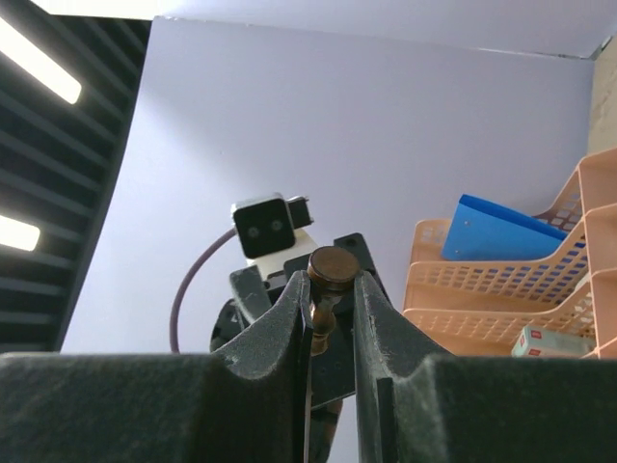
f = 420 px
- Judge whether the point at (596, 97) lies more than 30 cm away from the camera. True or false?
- true
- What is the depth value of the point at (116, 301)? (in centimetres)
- 85.3 cm
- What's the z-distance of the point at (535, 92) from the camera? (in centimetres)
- 77.6 cm
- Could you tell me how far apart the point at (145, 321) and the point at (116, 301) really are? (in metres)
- 0.077 m
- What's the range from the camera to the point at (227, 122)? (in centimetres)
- 89.3 cm
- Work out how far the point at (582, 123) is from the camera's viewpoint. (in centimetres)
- 74.5 cm
